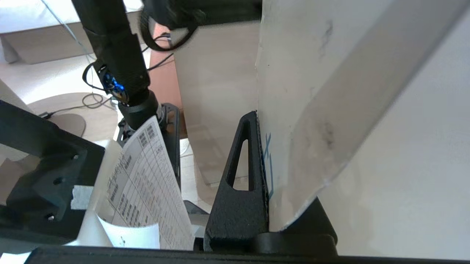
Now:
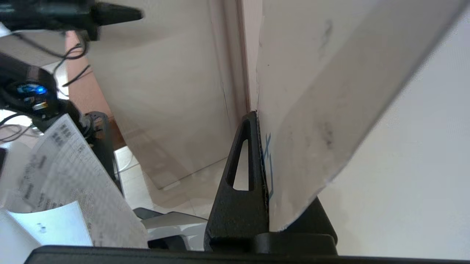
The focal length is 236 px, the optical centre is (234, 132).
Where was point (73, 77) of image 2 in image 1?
[154, 64]
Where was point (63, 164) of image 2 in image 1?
[142, 165]
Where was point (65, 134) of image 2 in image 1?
[149, 134]
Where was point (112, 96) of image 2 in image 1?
[186, 91]
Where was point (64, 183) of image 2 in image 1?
[140, 184]
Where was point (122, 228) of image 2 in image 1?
[176, 231]
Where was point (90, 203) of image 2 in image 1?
[156, 205]
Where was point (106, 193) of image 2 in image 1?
[170, 194]
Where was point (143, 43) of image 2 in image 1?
[227, 45]
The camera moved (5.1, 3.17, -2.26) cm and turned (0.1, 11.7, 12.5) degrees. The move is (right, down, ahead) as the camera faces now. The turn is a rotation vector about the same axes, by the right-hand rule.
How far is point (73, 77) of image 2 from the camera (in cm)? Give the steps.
Match in image 1: (154, 64)
Lens distortion: small
Without the rotation = (154, 64) rotated by (-0.1, -11.7, -12.5) degrees = (81, 84)
Shift in x = 81 − 73 = 8 px, too small to triangulate
Depth ≈ 89.5 cm
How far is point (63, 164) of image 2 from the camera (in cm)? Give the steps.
Match in image 1: (142, 165)
Lens distortion: small
Without the rotation = (142, 165) rotated by (-0.1, -11.7, -12.5) degrees = (92, 196)
Shift in y = 196 − 164 = 32 px
Pixels from centre = 196 − 132 = 64 px
Depth = (focal length × move down − pixels from centre × move ahead) / shift = (236 × 3.17 − 64 × (-2.26)) / 32 = (748.12 − (-144.64)) / 32 = 892.76 / 32 = 27.9 cm
